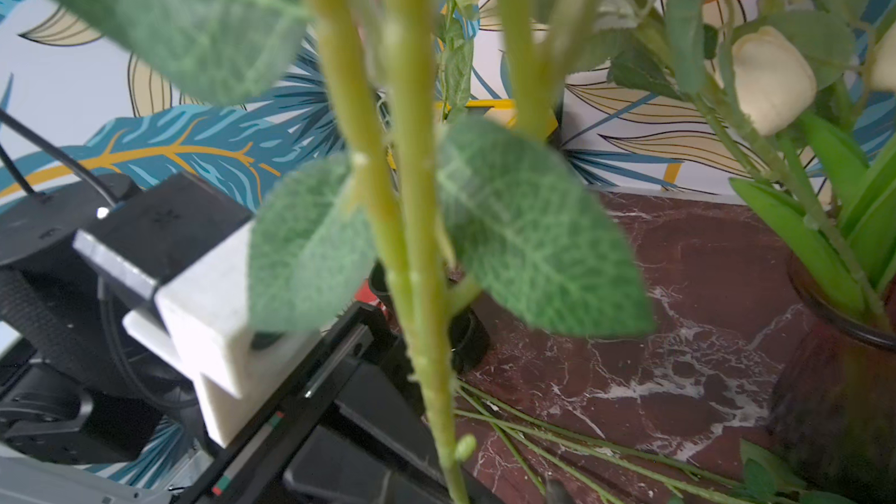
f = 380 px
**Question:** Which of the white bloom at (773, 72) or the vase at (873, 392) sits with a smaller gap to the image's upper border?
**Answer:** The white bloom

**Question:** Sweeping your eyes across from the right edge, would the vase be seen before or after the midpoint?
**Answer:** Before

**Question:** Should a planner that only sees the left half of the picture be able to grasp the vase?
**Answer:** No

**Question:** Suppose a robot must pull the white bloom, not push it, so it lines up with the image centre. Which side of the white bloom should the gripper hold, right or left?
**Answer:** Left

